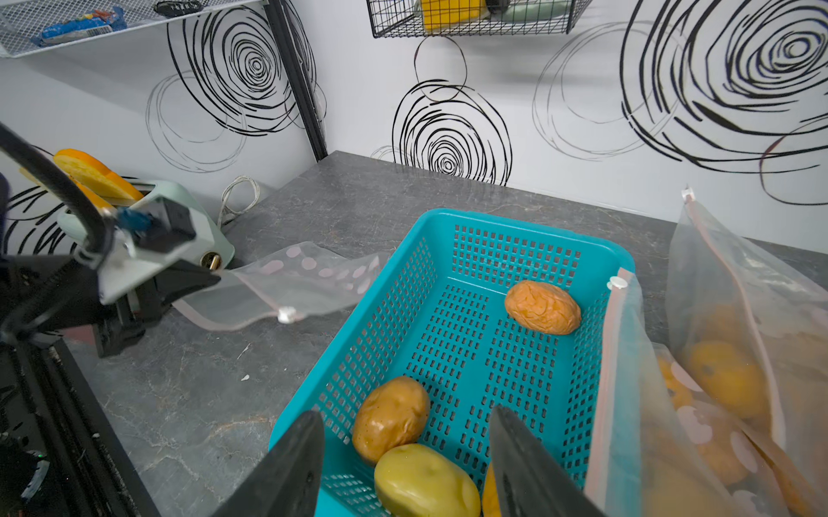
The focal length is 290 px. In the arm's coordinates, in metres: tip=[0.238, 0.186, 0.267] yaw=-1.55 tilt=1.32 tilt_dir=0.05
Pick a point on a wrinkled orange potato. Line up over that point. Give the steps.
Wrinkled orange potato: at (541, 306)
Spot straight below the gripper: below the picture
Error right in the picture: about 0.141 m
Error up in the picture: about 0.196 m
Picture right, in the arm's axes = (cos(yaw), sin(yaw)) = (cos(-1.55), sin(-1.55)) = (0.021, -1.000)
Picture up, in the arm's axes = (-sin(yaw), cos(yaw)) = (1.000, 0.021)
Move = error right * picture right + error up * picture up = 0.141 * (0.021, -1.000) + 0.196 * (1.000, 0.021) = (0.199, -0.137) m
New position = tip + move = (0.238, 0.186) + (0.199, -0.137) = (0.437, 0.049) m
Length of the move = sqrt(0.199^2 + (-0.137)^2) = 0.242 m
Already lined up (within 0.02 m)? 0.242 >= 0.02, so no
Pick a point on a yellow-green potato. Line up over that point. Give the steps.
Yellow-green potato: at (426, 484)
Spot straight below the gripper: below the picture
Error right in the picture: about -0.010 m
Error up in the picture: about 0.027 m
Picture right, in the arm's axes = (cos(yaw), sin(yaw)) = (cos(-1.55), sin(-1.55)) = (0.021, -1.000)
Picture up, in the arm's axes = (-sin(yaw), cos(yaw)) = (1.000, 0.021)
Move = error right * picture right + error up * picture up = -0.010 * (0.021, -1.000) + 0.027 * (1.000, 0.021) = (0.027, 0.011) m
New position = tip + move = (0.238, 0.186) + (0.027, 0.011) = (0.265, 0.197) m
Length of the move = sqrt(0.027^2 + 0.011^2) = 0.029 m
Already lined up (within 0.02 m)? 0.029 >= 0.02, so no
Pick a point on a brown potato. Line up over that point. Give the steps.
Brown potato: at (390, 417)
Spot straight below the gripper: below the picture
Error right in the picture: about -0.044 m
Error up in the picture: about 0.082 m
Picture right, in the arm's axes = (cos(yaw), sin(yaw)) = (cos(-1.55), sin(-1.55)) = (0.021, -1.000)
Picture up, in the arm's axes = (-sin(yaw), cos(yaw)) = (1.000, 0.021)
Move = error right * picture right + error up * picture up = -0.044 * (0.021, -1.000) + 0.082 * (1.000, 0.021) = (0.081, 0.046) m
New position = tip + move = (0.238, 0.186) + (0.081, 0.046) = (0.319, 0.232) m
Length of the move = sqrt(0.081^2 + 0.046^2) = 0.093 m
Already lined up (within 0.02 m)? 0.093 >= 0.02, so no
